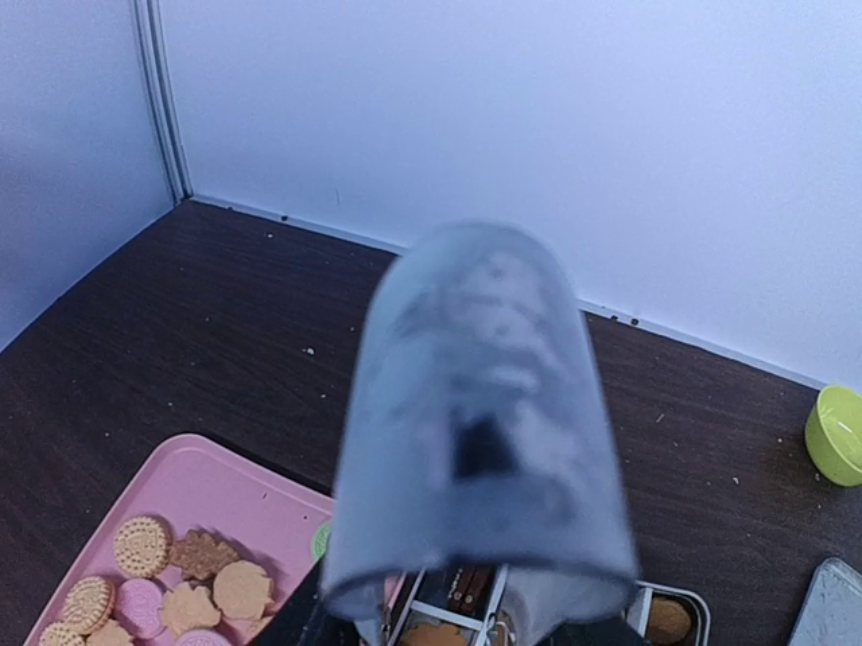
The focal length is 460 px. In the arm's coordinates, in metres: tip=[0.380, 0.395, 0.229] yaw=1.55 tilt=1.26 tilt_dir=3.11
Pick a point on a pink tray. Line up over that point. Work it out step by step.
Pink tray: at (193, 483)
Going straight down, the gripper lands: below the picture
Gap right in the picture ≈ -0.184 m
Gap up in the picture ≈ 0.110 m
Picture right, in the arm's axes = (cos(yaw), sin(yaw)) = (cos(1.55), sin(1.55)) = (0.021, 1.000)
Picture up, in the arm's axes = (-sin(yaw), cos(yaw)) = (-1.000, 0.021)
Move = gap right × picture right + gap up × picture up = -0.184 × (0.021, 1.000) + 0.110 × (-1.000, 0.021) = (-0.114, -0.182) m
New position = tip + move = (0.380, 0.395) + (-0.114, -0.182) = (0.266, 0.213) m
Length of the move = √((-0.114)² + (-0.182)²) = 0.215 m
Lined up before moving (within 0.02 m)? 0.215 ≥ 0.02, so no
